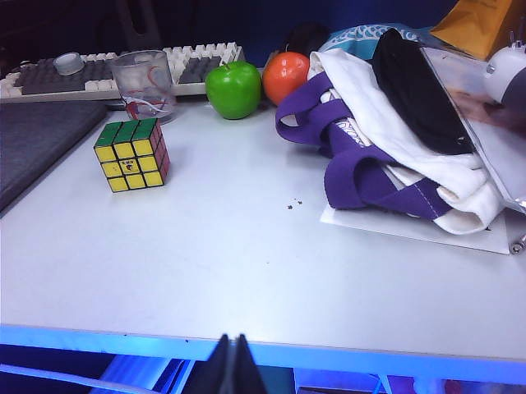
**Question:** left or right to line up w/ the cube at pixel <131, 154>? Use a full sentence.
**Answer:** The cube at pixel <131, 154> is positioned to the gripper's left.

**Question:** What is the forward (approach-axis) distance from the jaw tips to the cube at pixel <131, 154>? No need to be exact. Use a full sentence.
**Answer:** The remaining forward travel before the fingers are even with the cube at pixel <131, 154> is 11 inches.

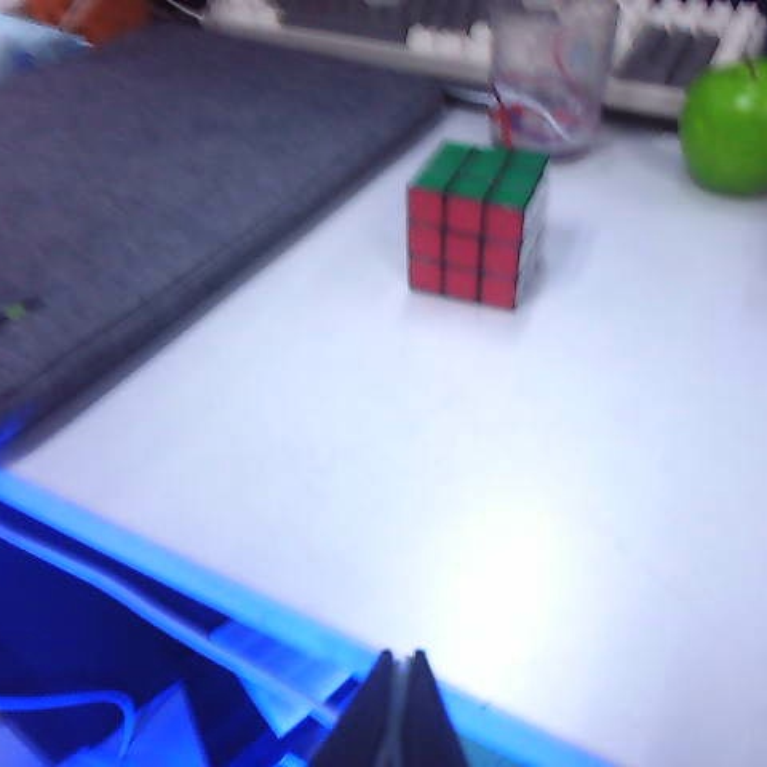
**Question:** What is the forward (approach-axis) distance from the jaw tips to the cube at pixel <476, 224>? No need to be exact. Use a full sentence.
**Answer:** The remaining forward travel before the fingers are even with the cube at pixel <476, 224> is 10 inches.

